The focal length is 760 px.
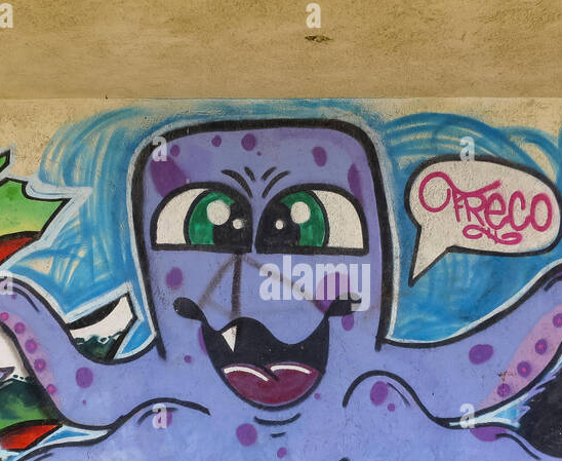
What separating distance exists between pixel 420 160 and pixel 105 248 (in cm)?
203

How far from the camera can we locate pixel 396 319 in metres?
4.66

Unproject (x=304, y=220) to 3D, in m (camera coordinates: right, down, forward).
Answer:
(0.15, -0.05, 4.77)

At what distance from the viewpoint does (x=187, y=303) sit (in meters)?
4.72

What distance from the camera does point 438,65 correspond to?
4.19 m

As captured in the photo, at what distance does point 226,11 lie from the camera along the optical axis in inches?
141

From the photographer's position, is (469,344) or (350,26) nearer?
(350,26)

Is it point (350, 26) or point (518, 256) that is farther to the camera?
point (518, 256)

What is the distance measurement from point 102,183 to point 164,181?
15.1 inches

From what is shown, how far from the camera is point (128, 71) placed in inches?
172

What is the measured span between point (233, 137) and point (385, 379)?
5.81 feet

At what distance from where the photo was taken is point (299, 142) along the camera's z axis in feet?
15.8

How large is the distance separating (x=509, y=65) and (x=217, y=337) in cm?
229

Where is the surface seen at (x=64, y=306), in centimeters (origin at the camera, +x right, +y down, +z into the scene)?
(-133, 48, 473)

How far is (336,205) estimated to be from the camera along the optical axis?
188 inches

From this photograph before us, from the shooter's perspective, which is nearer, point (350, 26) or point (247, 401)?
point (350, 26)

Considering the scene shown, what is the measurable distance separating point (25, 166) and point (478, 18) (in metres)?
2.85

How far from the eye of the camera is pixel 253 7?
352 cm

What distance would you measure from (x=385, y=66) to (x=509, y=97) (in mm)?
1019

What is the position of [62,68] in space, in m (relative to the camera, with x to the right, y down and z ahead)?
(-1.18, -0.85, 4.32)

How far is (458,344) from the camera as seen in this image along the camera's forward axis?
462 centimetres
